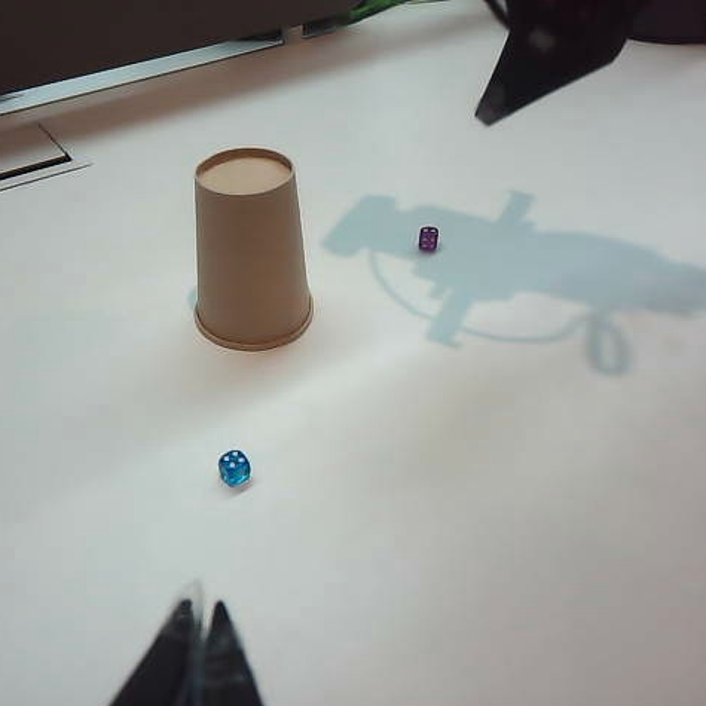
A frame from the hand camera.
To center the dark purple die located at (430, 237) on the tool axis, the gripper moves 116 mm to the right and 68 mm down.
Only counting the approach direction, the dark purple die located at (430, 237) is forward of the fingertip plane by 369 mm.
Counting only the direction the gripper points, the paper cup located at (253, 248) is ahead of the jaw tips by 269 mm.
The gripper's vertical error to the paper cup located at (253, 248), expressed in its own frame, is 40 mm down.
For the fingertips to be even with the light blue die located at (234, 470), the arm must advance 182 mm.
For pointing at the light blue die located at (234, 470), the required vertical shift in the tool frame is down.
